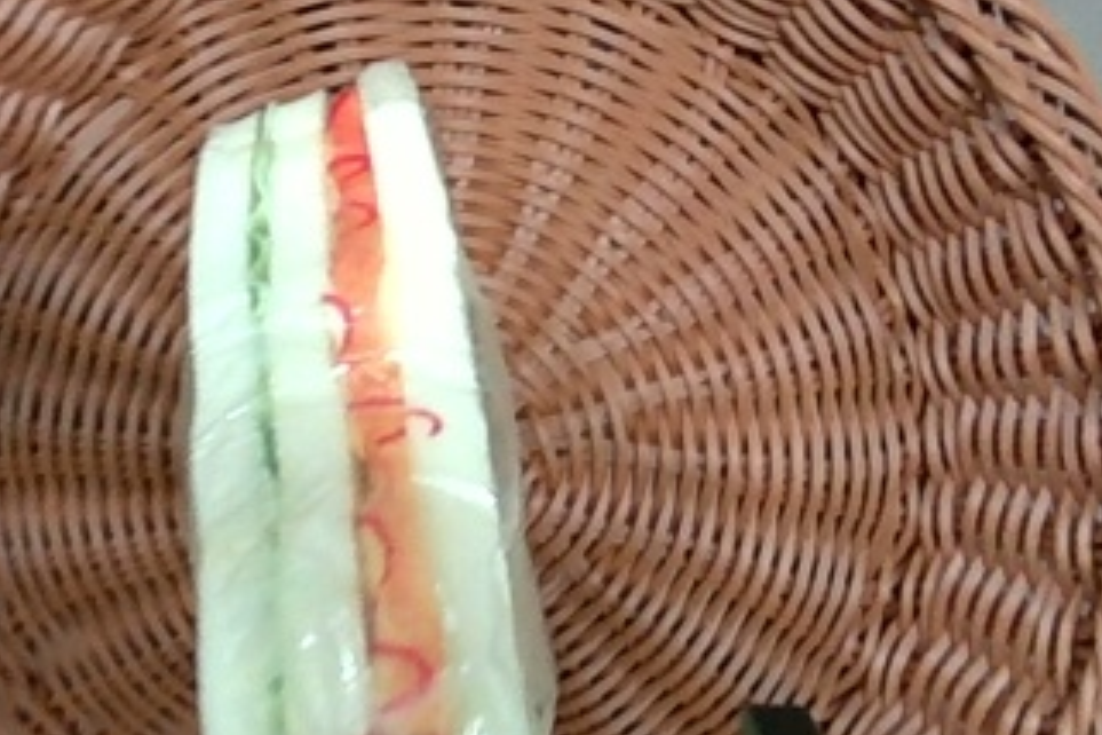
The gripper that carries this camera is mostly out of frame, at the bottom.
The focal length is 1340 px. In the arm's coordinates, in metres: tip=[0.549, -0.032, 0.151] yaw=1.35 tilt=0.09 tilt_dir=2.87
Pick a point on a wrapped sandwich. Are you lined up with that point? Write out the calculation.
Wrapped sandwich: pixel (351, 492)
Spot straight below the gripper: (369, 650)
Gap right in the picture ≈ -0.003 m
Gap up in the picture ≈ 0.020 m
Picture right, in the arm's axes = (cos(yaw), sin(yaw)) = (cos(1.35), sin(1.35)) = (0.219, 0.976)
Picture up, in the arm's axes = (-sin(yaw), cos(yaw)) = (-0.976, 0.219)
Move = gap right × picture right + gap up × picture up = -0.003 × (0.219, 0.976) + 0.020 × (-0.976, 0.219) = (-0.020, 0.001) m
Goal = tip + move = (0.549, -0.032) + (-0.020, 0.001) = (0.529, -0.031) m
Distance to move = √((-0.020)² + 0.001²) = 0.02002 m
Lined up (within 0.02 m)? 0.02002 ≥ 0.02, so no
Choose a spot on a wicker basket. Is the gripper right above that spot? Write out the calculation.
Wicker basket: pixel (859, 321)
Spot straight below the gripper: (369, 650)
Gap right in the picture ≈ 0.104 m
Gap up in the picture ≈ 0.037 m
Picture right, in the arm's axes = (cos(yaw), sin(yaw)) = (cos(1.35), sin(1.35)) = (0.219, 0.976)
Picture up, in the arm's axes = (-sin(yaw), cos(yaw)) = (-0.976, 0.219)
Move = gap right × picture right + gap up × picture up = 0.104 × (0.219, 0.976) + 0.037 × (-0.976, 0.219) = (-0.013, 0.110) m
Goal = tip + move = (0.549, -0.032) + (-0.013, 0.110) = (0.536, 0.078) m
Distance to move = √((-0.013)² + 0.110²) = 0.111 m
Lined up (within 0.02 m)? 0.111 ≥ 0.02, so no
